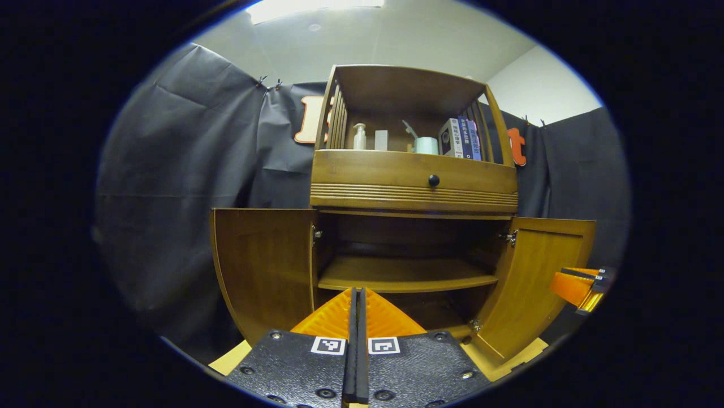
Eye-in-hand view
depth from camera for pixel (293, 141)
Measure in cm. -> 79.1
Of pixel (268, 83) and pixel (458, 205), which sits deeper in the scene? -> pixel (268, 83)
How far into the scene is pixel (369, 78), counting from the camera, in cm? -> 54.1
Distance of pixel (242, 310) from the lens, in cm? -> 15.3
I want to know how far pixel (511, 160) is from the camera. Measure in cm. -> 36.0
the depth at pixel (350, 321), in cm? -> 8.5
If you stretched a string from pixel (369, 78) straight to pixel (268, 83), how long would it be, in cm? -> 81.0
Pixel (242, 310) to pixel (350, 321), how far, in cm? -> 17.4
